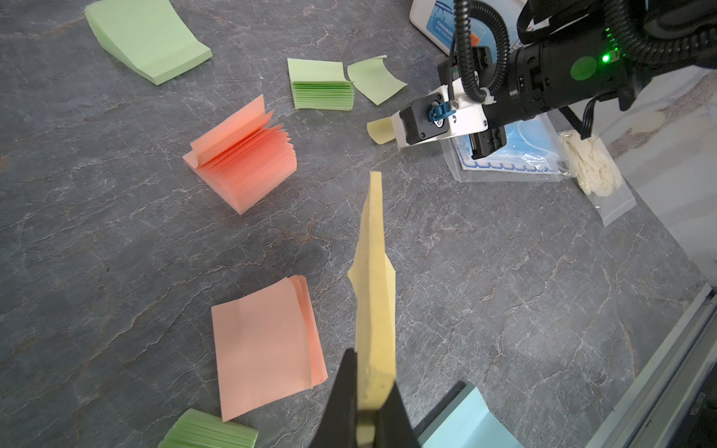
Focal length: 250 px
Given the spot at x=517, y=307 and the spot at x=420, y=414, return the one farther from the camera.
the spot at x=517, y=307
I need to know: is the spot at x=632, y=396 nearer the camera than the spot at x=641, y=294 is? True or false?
true
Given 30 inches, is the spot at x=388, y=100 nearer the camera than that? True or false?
true
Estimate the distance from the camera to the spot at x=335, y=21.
around 16.2 inches
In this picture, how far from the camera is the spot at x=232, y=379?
around 7.2 inches
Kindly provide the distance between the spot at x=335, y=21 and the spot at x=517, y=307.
around 18.8 inches
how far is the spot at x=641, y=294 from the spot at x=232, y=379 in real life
around 20.7 inches
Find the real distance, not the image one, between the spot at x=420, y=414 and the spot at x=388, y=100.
around 14.2 inches
